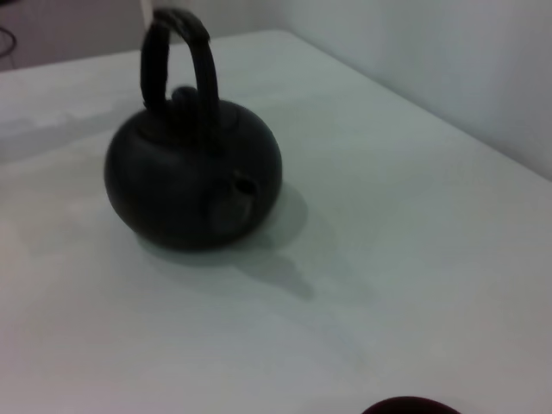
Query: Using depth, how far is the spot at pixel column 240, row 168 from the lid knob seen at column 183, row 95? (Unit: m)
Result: ~0.064 m
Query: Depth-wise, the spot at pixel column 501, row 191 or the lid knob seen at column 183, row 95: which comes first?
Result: the lid knob seen at column 183, row 95
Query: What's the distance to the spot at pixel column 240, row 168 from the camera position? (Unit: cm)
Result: ~35.0 cm
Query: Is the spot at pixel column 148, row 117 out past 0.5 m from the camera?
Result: nope
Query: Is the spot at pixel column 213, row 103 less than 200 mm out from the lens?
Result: nope
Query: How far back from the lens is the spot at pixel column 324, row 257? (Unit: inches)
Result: ~14.9 in
